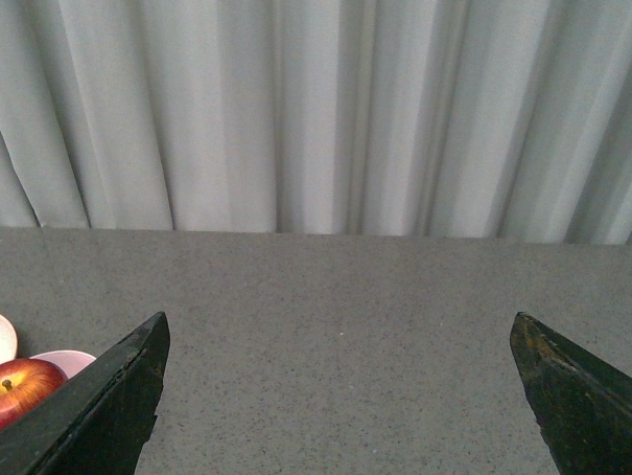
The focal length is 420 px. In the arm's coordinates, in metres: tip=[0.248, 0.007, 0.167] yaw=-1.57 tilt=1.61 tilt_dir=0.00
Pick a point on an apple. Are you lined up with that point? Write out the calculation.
Apple: at (8, 390)
Spot straight below the gripper: below the picture
Error right in the picture ≈ -0.242 m
Error up in the picture ≈ 0.152 m
Picture right, in the arm's axes = (cos(yaw), sin(yaw)) = (cos(-1.57), sin(-1.57)) = (0.001, -1.000)
Picture up, in the arm's axes = (-sin(yaw), cos(yaw)) = (1.000, 0.001)
Move = error right · picture right + error up · picture up = -0.242 · (0.001, -1.000) + 0.152 · (1.000, 0.001) = (0.152, 0.242) m
Target = tip + move = (0.248, 0.007) + (0.152, 0.242) = (0.400, 0.249) m
Length of the move = √(0.152² + 0.242²) = 0.286 m
Lined up (within 0.02 m)? 0.286 ≥ 0.02, so no
